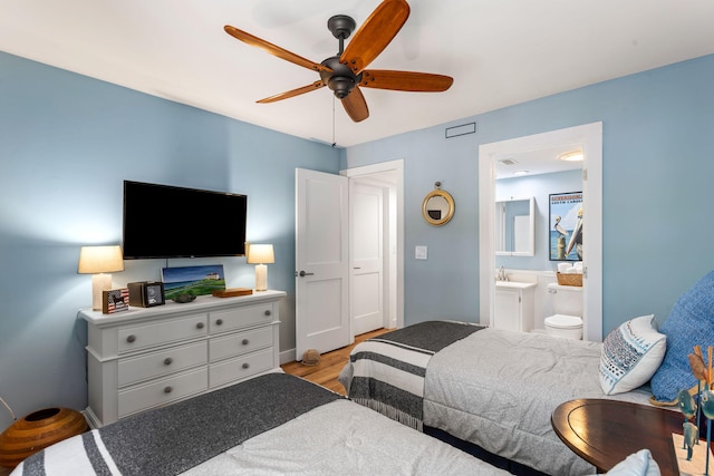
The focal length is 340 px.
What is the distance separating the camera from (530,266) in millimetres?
4676

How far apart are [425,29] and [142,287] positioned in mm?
2495

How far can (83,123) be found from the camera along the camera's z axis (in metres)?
2.44

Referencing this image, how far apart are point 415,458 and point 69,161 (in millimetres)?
2832

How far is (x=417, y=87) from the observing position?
1.92 metres

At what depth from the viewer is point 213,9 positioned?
176 cm

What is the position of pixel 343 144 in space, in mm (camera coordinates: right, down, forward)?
(-172, -1153, 4230)

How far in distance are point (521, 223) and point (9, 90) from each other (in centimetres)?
524

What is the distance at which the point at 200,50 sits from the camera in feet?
7.02

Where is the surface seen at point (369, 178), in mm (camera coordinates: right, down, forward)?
(178, -819, 4762)

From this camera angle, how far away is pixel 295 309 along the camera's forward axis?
12.5 ft

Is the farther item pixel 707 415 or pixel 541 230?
pixel 541 230

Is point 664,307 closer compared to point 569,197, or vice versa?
point 664,307

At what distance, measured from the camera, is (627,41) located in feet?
6.70

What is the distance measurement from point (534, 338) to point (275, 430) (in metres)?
1.85

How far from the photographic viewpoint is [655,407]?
1291mm

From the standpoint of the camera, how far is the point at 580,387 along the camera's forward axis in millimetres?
1550

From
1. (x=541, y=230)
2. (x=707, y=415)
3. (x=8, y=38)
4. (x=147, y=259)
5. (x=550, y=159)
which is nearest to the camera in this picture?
(x=707, y=415)

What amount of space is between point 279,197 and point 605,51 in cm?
295

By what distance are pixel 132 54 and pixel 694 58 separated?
11.9 feet

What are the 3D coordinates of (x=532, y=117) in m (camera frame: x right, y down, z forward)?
(1.49, -1.02, 2.91)

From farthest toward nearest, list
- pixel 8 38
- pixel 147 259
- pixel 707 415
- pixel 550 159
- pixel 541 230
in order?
pixel 541 230 > pixel 550 159 > pixel 147 259 > pixel 8 38 > pixel 707 415

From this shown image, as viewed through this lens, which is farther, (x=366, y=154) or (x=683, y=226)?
(x=366, y=154)
